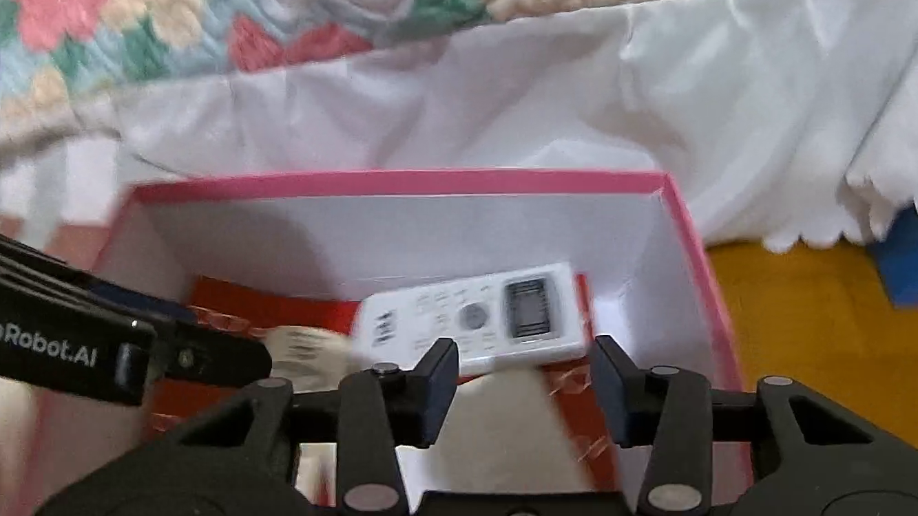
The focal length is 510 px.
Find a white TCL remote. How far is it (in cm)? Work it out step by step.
Pixel: (522, 317)
Opposite edges: (355, 345), (580, 309)
Size in pixels = √((580 − 355)² + (345 − 309)²) = 228 px
Real size ≈ 12.2 cm
Distance = focal length × real size ÷ size in pixels = 510 × 12.2 ÷ 228 = 27.3 cm
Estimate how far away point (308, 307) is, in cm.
29.1
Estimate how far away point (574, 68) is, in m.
0.272
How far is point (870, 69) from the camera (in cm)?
24.9
